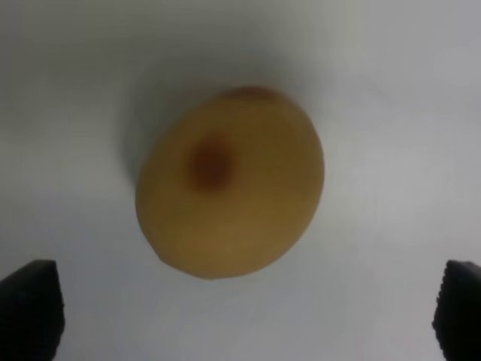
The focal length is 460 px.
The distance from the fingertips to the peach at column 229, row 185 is 3.3 centimetres.
